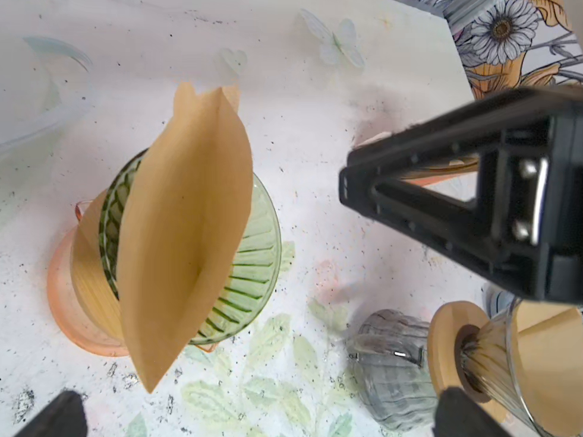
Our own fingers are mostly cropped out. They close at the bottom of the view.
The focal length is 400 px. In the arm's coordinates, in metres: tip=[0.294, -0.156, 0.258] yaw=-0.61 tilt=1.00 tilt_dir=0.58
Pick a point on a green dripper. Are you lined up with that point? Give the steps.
Green dripper: pixel (246, 274)
Going straight down, the gripper lands at: (86, 395)
Gap right in the image ≈ 0.046 m
Gap up in the image ≈ 0.056 m
Image right, in the arm's axes = (cos(yaw), sin(yaw)) = (cos(-0.61), sin(-0.61)) = (0.820, -0.573)
Image up, in the arm's axes = (-sin(yaw), cos(yaw)) = (0.573, 0.820)
Move = gap right × image right + gap up × image up = 0.046 × (0.820, -0.573) + 0.056 × (0.573, 0.820) = (0.070, 0.020) m
Target = tip + move = (0.294, -0.156) + (0.070, 0.020) = (0.364, -0.136) m
Length of the move = √(0.070² + 0.020²) = 0.073 m
Lined up (within 0.02 m)? 0.073 ≥ 0.02, so no
